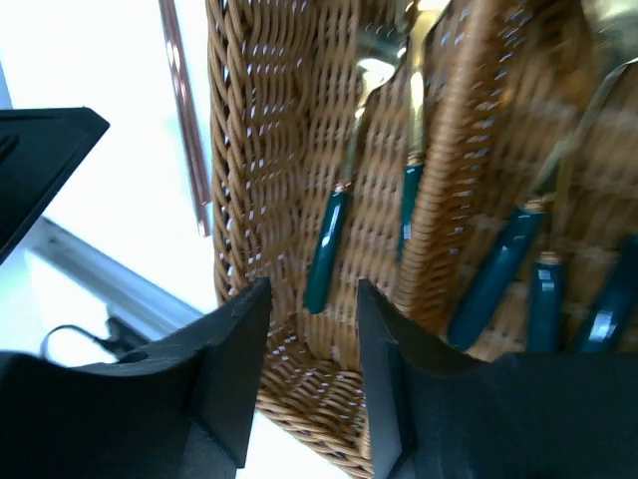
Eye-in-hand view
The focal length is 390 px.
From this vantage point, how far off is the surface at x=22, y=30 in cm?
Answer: Approx. 35.4 cm
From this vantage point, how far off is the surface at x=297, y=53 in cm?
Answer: Approx. 18.3 cm
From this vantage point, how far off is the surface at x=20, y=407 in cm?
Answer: Approx. 3.3 cm
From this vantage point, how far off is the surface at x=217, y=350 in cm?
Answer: Approx. 7.9 cm
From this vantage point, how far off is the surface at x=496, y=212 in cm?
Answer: Approx. 16.9 cm
